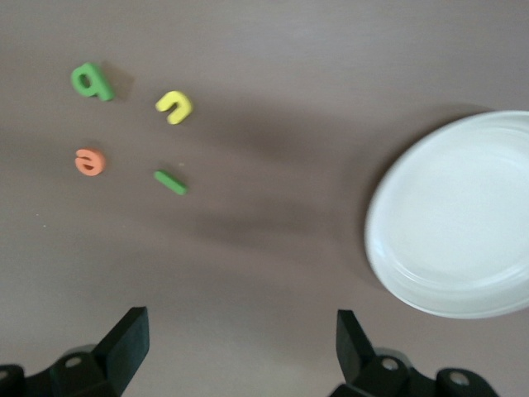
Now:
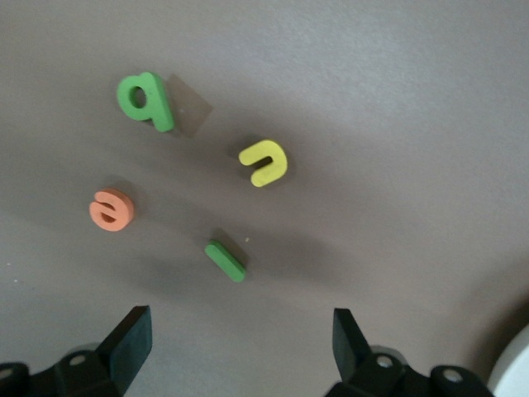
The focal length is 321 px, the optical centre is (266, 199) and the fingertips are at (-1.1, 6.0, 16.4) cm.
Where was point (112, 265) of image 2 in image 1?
[101, 200]
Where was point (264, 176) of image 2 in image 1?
[177, 116]
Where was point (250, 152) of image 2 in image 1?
[163, 102]
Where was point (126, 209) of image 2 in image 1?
[98, 158]
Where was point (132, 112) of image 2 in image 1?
[84, 92]
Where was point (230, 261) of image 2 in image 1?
[174, 181]
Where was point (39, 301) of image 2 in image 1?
[63, 238]
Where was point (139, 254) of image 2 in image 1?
[115, 189]
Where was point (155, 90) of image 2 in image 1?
[95, 74]
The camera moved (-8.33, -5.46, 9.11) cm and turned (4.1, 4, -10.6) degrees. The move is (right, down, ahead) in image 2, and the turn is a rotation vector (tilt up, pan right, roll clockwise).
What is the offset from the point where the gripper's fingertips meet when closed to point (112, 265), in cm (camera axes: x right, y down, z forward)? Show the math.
In image 1: (101, 200)
Lens distortion: small
Without the rotation = (101, 200) rotated by (-4.1, -4, 10.6) degrees = (72, 190)
Disparity in y = 190 - 265 = -75 px
Pixels from centre = 190 - 199 = -9 px
Depth = (focal length · move down - pixels from centre · move ahead) / disparity = (321 · (-5.46) - (-9) · 9.11) / (-75) = (-1752.66 - (-81.99)) / (-75) = -1670.67 / (-75) = 22.3 cm
Right of the camera = (x - centre x) · depth / focal length = (112 - 266) · 22.3 / 321 = -10.7 cm
Down from the camera = (y - centre y) · depth / focal length = (265 - 199) · 22.3 / 321 = 4.6 cm
From the fingertips = (right, down, depth) - fingertips = (-10.7, 4.6, 22.3) - (-1.1, 6.0, 16.4) = (-9.6, -1.4, 5.9) cm
Between the fingers? no
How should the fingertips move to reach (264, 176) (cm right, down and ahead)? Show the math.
In image 1: (177, 116)
Lens distortion: small
Without the rotation = (177, 116) rotated by (-4.1, -4, 10.6) degrees = (169, 122)
Disparity in x = 169 - 264 = -95 px
Pixels from centre = 169 - 266 = -97 px
Depth = (focal length · move right - pixels from centre · move ahead) / disparity = (321 · (-8.33) - (-97) · 9.11) / (-95) = (-2673.93 - (-883.67)) / (-95) = -1790.26 / (-95) = 18.8 cm
Right of the camera = (x - centre x) · depth / focal length = (264 - 266) · 18.8 / 321 = -0.1 cm
Down from the camera = (y - centre y) · depth / focal length = (176 - 199) · 18.8 / 321 = -1.3 cm
From the fingertips = (right, down, depth) - fingertips = (-0.1, -1.3, 18.8) - (-1.1, 6.0, 16.4) = (1.0, -7.3, 2.4) cm
Between the fingers? no
